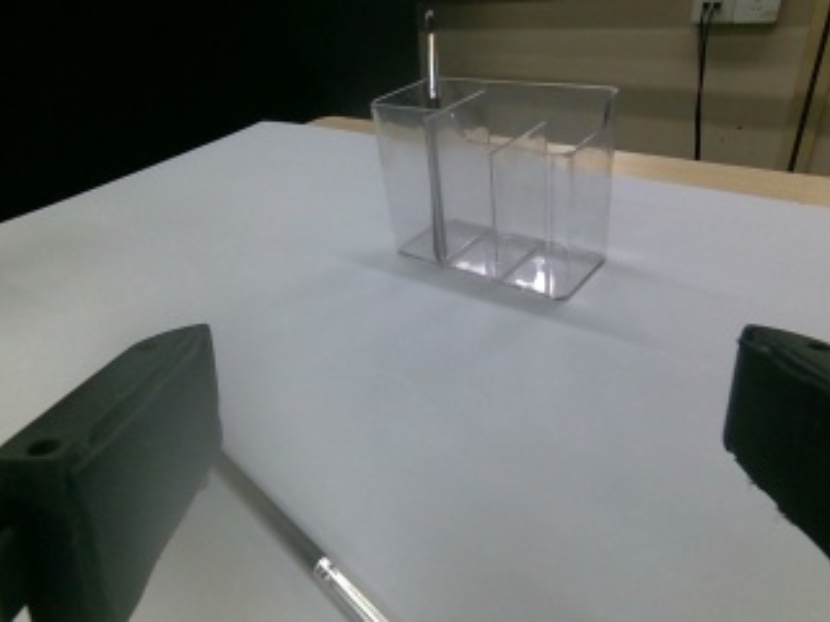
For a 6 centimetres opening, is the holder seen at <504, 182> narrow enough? No.
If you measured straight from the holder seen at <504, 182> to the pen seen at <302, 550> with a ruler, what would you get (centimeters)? 19.7
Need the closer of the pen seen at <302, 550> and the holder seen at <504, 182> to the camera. pen
